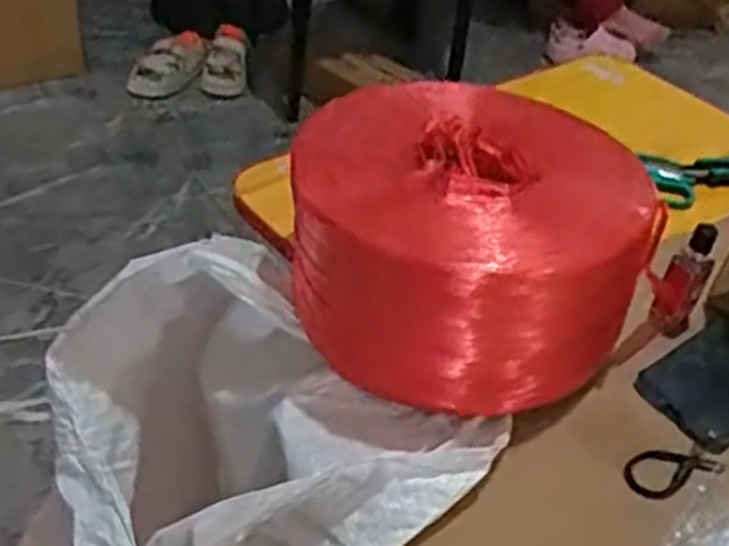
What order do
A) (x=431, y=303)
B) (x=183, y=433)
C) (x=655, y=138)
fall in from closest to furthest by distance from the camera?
(x=431, y=303) < (x=183, y=433) < (x=655, y=138)

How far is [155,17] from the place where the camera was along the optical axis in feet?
7.69

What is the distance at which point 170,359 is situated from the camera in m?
0.79

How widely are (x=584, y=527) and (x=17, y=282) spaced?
4.413ft

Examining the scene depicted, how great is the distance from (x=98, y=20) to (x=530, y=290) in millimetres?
1990

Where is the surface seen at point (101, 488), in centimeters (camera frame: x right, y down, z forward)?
(-19.0, 15.6, 61.5)

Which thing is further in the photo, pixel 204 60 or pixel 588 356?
pixel 204 60

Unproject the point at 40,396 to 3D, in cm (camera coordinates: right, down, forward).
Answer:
(-52.7, 20.2, 138.8)

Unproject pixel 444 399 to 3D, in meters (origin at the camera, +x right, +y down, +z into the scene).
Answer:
(0.055, 0.087, 0.585)

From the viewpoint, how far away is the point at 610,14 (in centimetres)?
271.2

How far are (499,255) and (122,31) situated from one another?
2.02 metres

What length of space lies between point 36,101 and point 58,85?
0.224 ft

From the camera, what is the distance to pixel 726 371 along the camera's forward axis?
653 millimetres

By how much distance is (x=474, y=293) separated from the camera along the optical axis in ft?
1.77

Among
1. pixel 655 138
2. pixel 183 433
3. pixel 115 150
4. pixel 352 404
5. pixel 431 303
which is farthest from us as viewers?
pixel 115 150

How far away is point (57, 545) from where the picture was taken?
0.70 m

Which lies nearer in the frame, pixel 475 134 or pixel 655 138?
pixel 475 134

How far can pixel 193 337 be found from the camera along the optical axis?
78.1 cm

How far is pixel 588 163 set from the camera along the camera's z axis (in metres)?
0.63

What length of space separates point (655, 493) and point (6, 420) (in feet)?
3.66

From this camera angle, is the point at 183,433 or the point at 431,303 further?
the point at 183,433

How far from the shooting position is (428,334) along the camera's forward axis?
1.840 ft

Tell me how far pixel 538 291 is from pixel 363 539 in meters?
0.19
